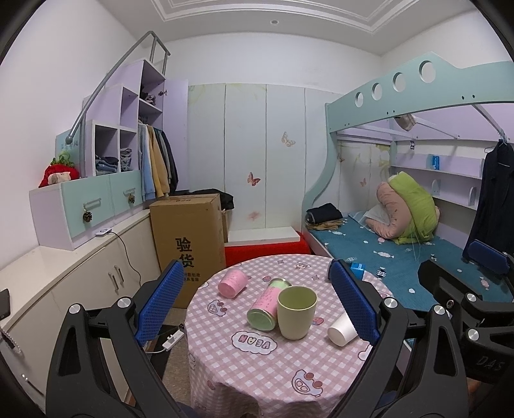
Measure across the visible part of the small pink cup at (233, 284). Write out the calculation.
Physical size: about 6.1 cm
Endpoints: (223, 276), (241, 290)
Size in the image = sqrt((241 - 223)^2 + (290 - 276)^2) = 23 px
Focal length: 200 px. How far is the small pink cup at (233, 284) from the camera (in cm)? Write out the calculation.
Depth = focal length * physical size / size in the image = 200 * 6.1 / 23 = 53.0 cm
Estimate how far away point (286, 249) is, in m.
1.647
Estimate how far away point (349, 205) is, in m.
2.045
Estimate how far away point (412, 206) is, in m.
1.273
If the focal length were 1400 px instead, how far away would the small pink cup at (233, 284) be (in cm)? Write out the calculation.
Depth = focal length * physical size / size in the image = 1400 * 6.1 / 23 = 371.3 cm
